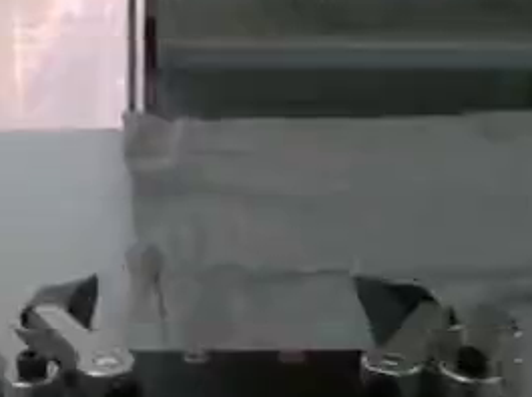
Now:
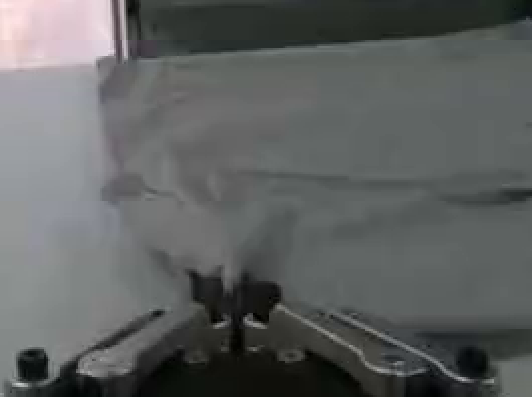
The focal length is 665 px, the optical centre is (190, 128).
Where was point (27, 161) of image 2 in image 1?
[32, 242]
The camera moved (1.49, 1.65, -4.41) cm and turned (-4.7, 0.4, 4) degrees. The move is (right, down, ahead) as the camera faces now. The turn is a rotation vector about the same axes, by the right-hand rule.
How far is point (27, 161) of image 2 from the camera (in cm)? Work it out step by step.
In image 1: (32, 242)
Lens distortion: small
With the camera's turn undone = (32, 242) rotated by (4.7, -0.4, -4) degrees = (35, 197)
Shift in y = 197 - 161 = 36 px
Pixels from centre = 197 - 128 = 69 px
Depth = (focal length × move down - pixels from centre × move ahead) / shift = (665 × 1.65 - 69 × (-4.41)) / 36 = (1097.25 - (-304.29)) / 36 = 1401.54 / 36 = 38.9 cm
